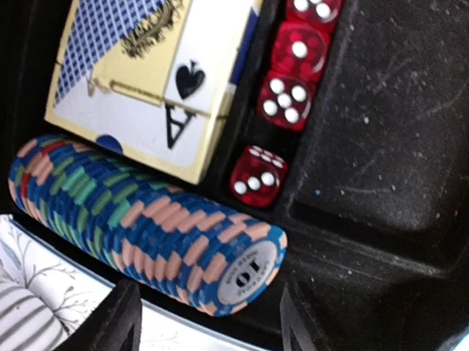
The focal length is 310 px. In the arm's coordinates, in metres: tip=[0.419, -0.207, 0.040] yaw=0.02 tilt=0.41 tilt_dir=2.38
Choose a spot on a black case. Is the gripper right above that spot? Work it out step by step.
Black case: at (389, 208)
Going straight down, the gripper lands at: (212, 295)
Error right in the image ≈ 0.059 m
Error up in the image ≈ 0.024 m
Image right, in the arm's axes = (cos(yaw), sin(yaw)) = (cos(0.02), sin(0.02)) = (1.000, 0.020)
Image up, in the arm's axes = (-sin(yaw), cos(yaw)) = (-0.020, 1.000)
Move = error right × image right + error up × image up = 0.059 × (1.000, 0.020) + 0.024 × (-0.020, 1.000) = (0.059, 0.025) m
Goal = tip + move = (0.419, -0.207) + (0.059, 0.025) = (0.478, -0.182) m
Length of the move = √(0.059² + 0.025²) = 0.064 m
Lined up (within 0.02 m)? 0.064 ≥ 0.02, so no
